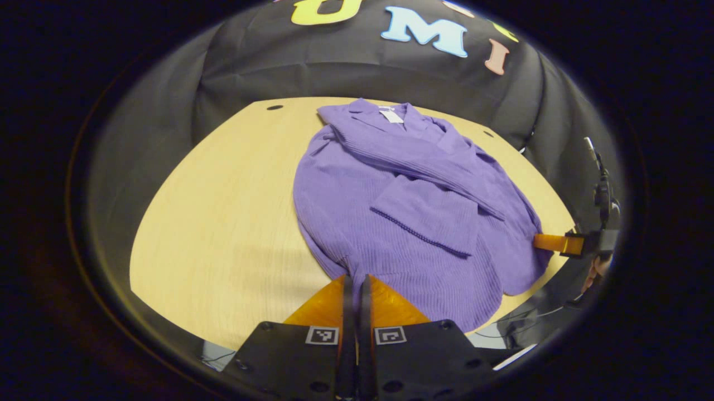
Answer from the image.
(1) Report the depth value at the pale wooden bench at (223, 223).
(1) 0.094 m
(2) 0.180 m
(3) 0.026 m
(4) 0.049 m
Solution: 2
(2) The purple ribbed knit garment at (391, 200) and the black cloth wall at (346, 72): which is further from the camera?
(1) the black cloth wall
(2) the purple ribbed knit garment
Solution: 1
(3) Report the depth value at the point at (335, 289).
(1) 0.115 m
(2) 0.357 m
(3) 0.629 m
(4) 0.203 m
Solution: 1
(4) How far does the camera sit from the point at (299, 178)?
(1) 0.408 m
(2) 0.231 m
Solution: 2
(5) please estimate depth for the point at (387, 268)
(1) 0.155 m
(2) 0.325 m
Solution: 1
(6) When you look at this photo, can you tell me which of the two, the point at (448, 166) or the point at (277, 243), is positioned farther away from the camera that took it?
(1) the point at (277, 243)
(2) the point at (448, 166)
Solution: 2
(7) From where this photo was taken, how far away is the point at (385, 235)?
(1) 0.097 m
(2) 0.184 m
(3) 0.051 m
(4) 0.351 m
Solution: 2
